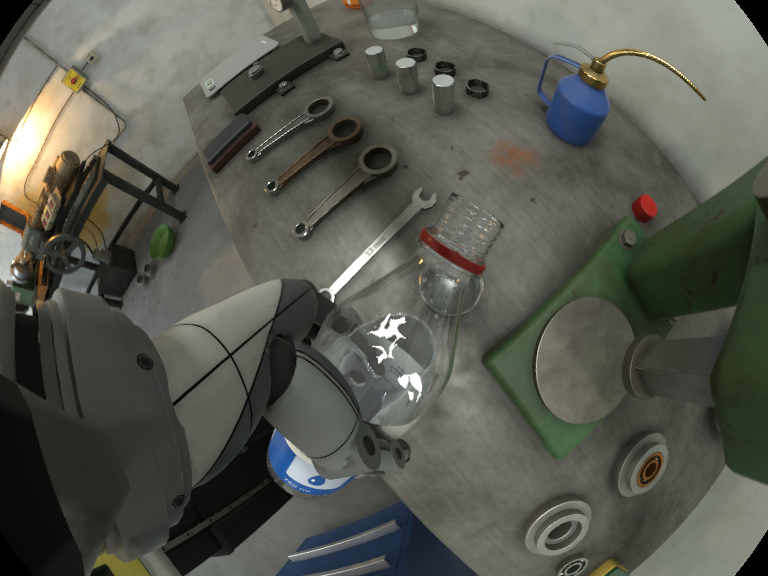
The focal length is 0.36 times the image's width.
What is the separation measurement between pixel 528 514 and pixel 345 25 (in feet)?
3.098

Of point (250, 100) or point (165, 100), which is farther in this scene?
point (165, 100)

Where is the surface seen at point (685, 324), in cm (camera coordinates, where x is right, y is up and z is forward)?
(41.1, -5.0, 20.5)

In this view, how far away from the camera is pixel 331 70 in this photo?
38.8 centimetres

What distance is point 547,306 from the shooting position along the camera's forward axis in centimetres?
22.3

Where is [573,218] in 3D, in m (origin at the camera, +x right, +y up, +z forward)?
(0.227, 0.083, 0.266)

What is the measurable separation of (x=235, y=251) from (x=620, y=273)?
1668 millimetres

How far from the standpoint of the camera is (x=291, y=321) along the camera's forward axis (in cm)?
9.7

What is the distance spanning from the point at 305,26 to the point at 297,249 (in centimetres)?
46.8

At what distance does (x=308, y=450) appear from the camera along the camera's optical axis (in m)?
0.083

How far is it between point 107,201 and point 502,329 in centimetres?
276.9

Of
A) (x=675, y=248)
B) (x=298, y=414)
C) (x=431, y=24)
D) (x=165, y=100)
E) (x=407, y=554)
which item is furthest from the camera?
(x=165, y=100)

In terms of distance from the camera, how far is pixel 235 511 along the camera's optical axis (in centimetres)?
34.1

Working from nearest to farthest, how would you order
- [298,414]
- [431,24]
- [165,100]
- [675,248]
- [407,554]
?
[298,414] → [675,248] → [431,24] → [407,554] → [165,100]

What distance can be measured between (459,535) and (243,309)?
34.7 centimetres

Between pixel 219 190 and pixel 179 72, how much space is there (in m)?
1.893

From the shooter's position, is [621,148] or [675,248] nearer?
[675,248]

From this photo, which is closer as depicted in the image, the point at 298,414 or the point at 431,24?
the point at 298,414

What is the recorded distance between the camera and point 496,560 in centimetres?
20.1

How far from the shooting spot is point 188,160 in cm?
173.4

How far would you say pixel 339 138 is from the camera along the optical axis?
1.078ft

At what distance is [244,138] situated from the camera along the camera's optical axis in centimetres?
37.3

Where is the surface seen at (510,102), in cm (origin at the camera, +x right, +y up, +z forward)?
(18.7, 27.4, 30.9)
